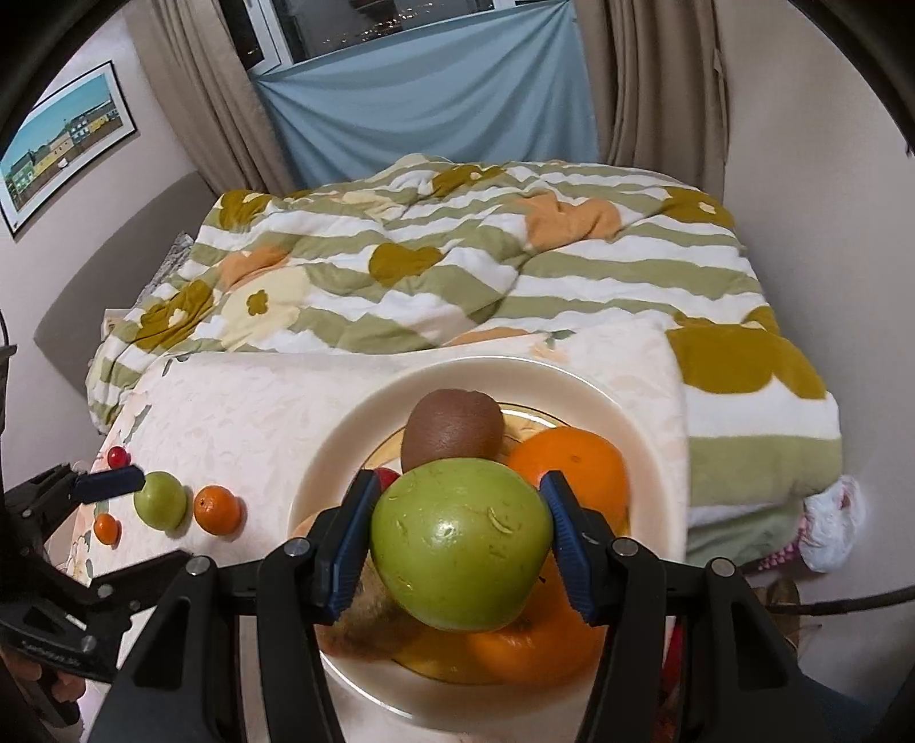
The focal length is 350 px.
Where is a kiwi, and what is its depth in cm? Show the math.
Position in the image: (449, 424)
Edge pixels: (404, 433), (503, 419)
Span in pixels = sqrt((503 - 404)^2 + (433 - 419)^2) = 100 px
Real span ≈ 5.1 cm
Depth = focal length * real span / span in pixels = 350 * 5.1 / 100 = 17.8 cm
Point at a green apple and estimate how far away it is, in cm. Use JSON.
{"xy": [462, 535], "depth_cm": 8.1}
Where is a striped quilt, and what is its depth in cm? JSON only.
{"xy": [430, 251], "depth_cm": 67.2}
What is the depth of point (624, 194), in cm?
66.4
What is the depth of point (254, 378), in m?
0.30
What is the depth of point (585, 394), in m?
0.18
